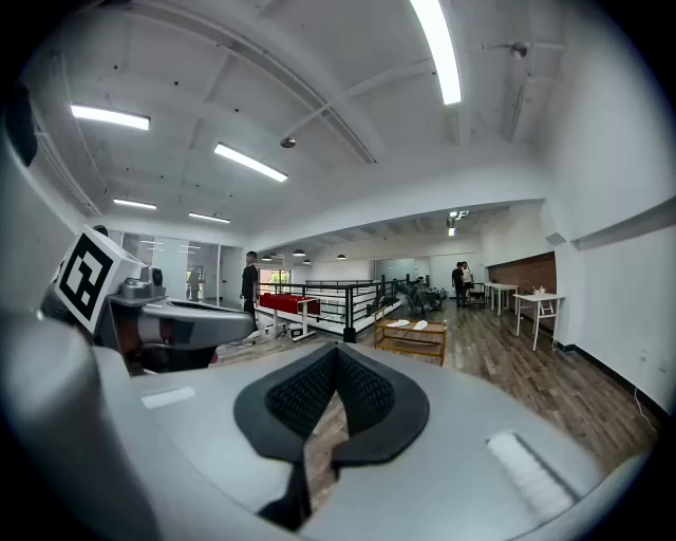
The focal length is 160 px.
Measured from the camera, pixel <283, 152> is 2.8 m away.
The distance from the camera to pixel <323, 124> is 2.1 m.
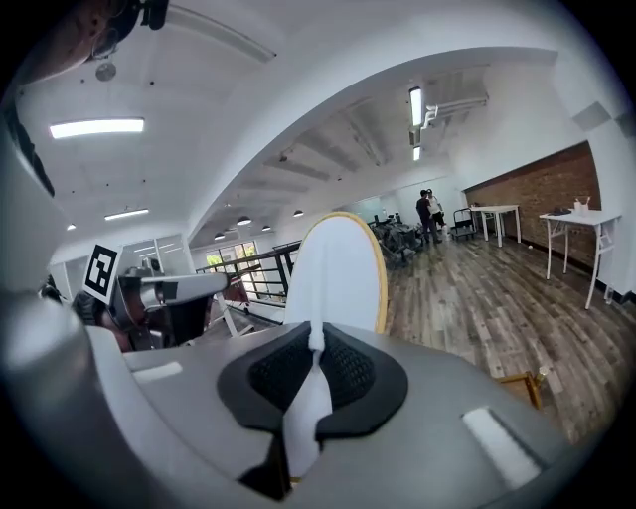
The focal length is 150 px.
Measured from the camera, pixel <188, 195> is 3.4 m away.
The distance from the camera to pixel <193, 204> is 3.3 m.
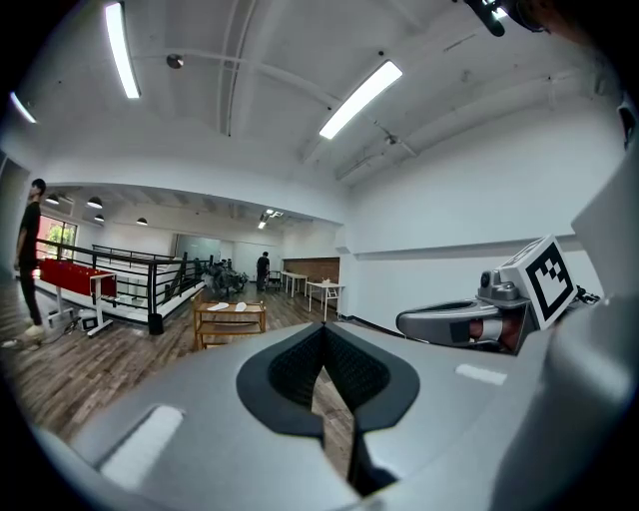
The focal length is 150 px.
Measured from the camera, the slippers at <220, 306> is 1.3 m away.
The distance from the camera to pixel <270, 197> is 2.5 m.
